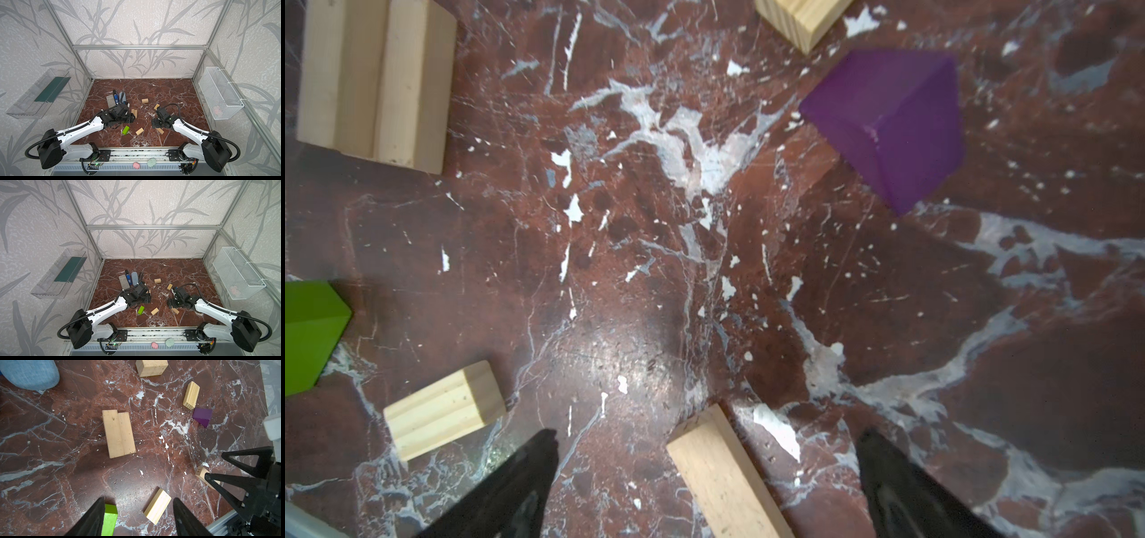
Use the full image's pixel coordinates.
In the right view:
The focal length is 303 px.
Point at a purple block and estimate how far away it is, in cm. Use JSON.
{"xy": [886, 126], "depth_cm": 9.2}
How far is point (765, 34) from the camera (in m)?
0.126
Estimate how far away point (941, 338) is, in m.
0.118
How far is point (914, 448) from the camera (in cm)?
12.2
